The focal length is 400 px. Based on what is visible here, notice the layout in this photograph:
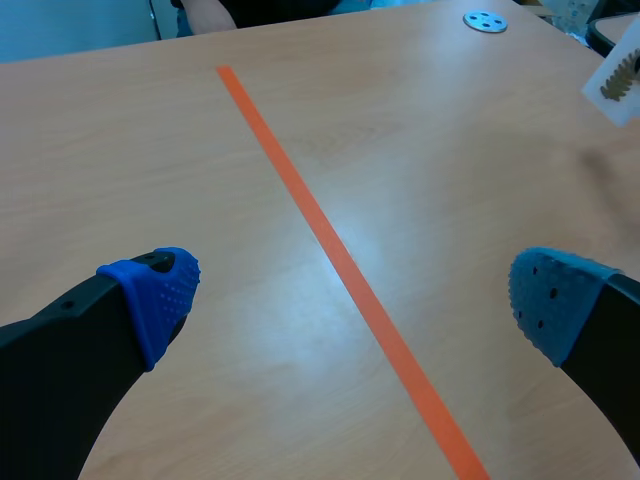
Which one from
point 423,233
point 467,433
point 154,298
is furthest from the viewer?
point 423,233

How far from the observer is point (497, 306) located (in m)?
0.334

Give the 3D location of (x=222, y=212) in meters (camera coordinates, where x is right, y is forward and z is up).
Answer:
(-0.094, 0.368, 0.033)

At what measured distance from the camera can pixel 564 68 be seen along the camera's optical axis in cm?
55.0

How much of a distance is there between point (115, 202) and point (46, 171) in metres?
0.084

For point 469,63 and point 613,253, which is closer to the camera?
point 613,253

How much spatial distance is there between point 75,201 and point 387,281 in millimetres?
296

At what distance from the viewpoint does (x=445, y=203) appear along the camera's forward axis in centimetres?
39.5

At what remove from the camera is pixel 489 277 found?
13.80 inches

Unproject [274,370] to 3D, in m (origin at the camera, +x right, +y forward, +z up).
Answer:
(-0.036, 0.292, -0.092)

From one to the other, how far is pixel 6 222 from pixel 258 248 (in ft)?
0.738

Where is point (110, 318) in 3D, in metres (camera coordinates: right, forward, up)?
(-0.043, 0.078, -0.014)

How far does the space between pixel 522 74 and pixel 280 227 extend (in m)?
0.417

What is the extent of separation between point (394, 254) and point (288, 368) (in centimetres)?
13.8

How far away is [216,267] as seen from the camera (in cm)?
33.6

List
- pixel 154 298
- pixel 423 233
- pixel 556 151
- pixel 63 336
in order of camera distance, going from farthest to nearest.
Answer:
pixel 556 151, pixel 423 233, pixel 154 298, pixel 63 336

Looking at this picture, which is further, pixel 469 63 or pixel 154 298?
pixel 469 63

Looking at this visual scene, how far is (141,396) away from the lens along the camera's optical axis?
0.274 meters

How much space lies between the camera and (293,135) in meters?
0.433

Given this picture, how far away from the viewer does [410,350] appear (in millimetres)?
308

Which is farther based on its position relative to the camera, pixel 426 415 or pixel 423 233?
pixel 423 233

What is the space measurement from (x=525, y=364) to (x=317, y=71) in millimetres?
409

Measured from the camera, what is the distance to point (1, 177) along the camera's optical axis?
1.221 feet
